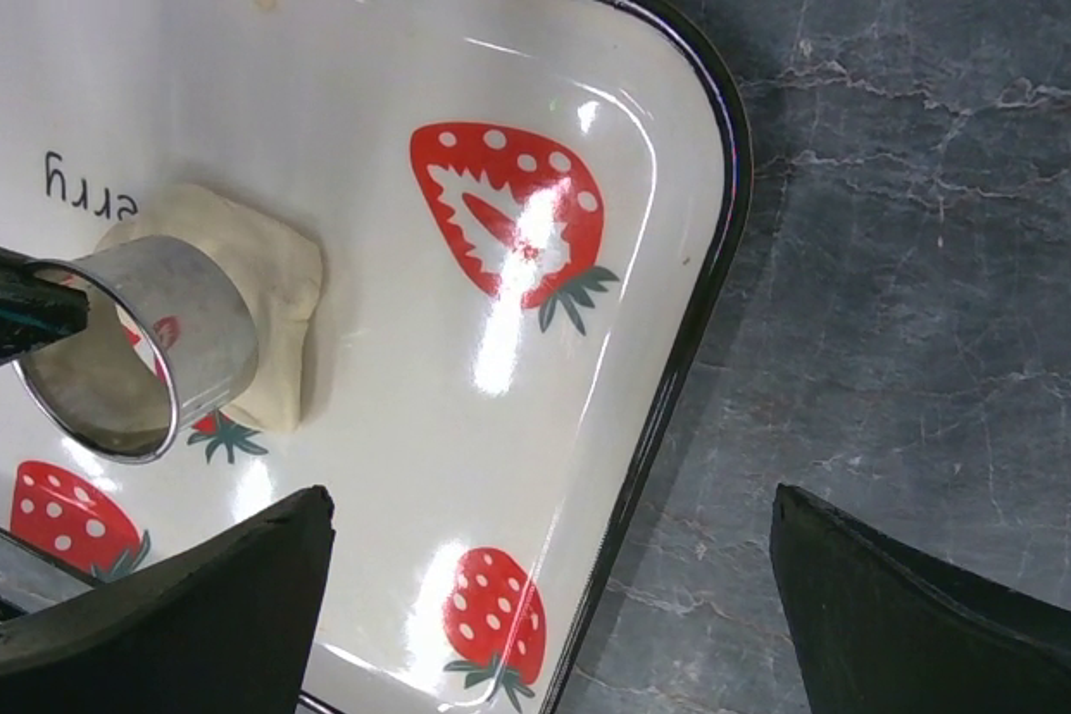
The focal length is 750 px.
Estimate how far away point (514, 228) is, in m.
0.204
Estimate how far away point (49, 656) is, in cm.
6.8
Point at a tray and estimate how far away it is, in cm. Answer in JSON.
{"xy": [435, 128], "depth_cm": 20.1}
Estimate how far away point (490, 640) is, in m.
0.262
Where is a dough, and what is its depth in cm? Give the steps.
Position in the image: (268, 257)
Endpoints: (165, 191), (303, 370)
Span in pixels = √((303 - 165)² + (370 - 191)²) = 226 px
True span ≈ 7.1 cm
Distance = focal length · true span / span in pixels = 750 · 7.1 / 226 = 23.6 cm
